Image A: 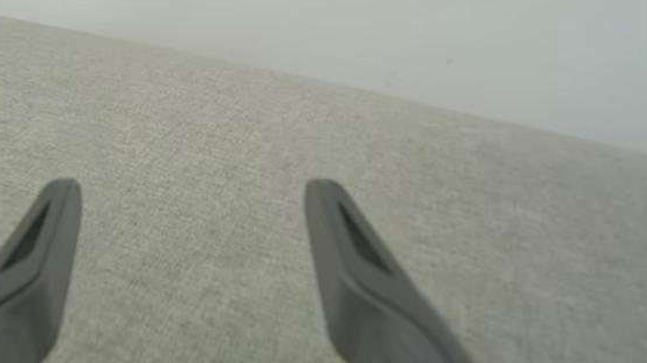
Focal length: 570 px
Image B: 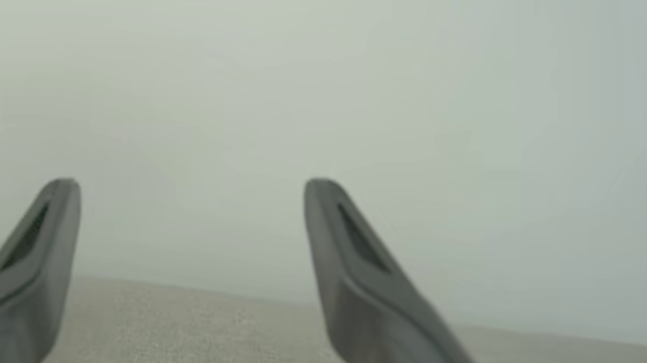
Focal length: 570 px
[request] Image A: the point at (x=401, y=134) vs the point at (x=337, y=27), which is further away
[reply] The point at (x=337, y=27), I'd say.
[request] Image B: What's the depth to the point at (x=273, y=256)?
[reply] About 61.9 centimeters from the camera.
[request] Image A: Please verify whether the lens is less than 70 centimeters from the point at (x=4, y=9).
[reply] yes
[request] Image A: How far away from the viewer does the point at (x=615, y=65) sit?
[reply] Estimated at 45.5 centimeters.
